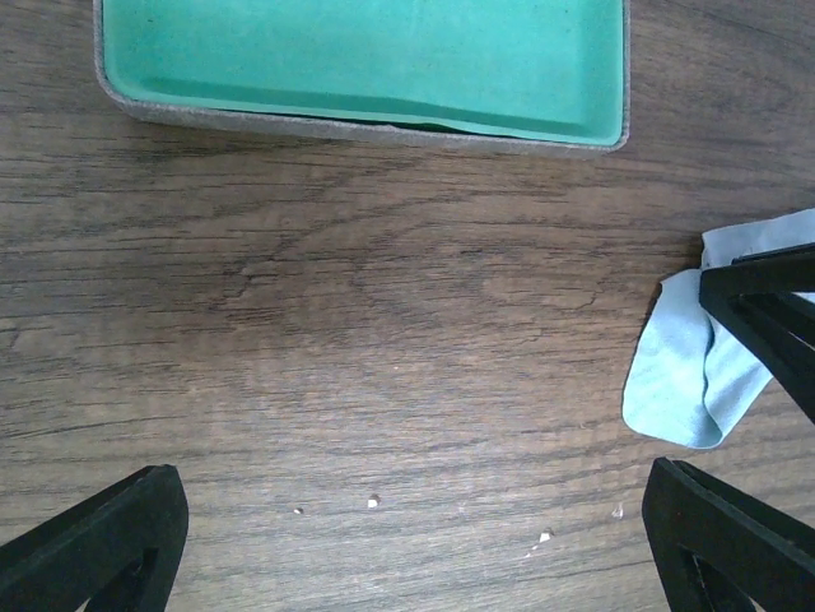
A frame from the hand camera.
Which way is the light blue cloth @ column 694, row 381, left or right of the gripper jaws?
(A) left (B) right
(B)
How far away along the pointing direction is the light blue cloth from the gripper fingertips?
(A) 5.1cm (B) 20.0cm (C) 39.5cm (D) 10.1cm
(D)
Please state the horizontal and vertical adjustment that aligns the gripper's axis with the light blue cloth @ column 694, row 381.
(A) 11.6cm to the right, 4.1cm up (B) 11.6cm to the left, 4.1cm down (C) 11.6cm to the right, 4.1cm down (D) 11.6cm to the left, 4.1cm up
(C)
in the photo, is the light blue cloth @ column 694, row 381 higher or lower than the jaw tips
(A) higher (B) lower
(A)
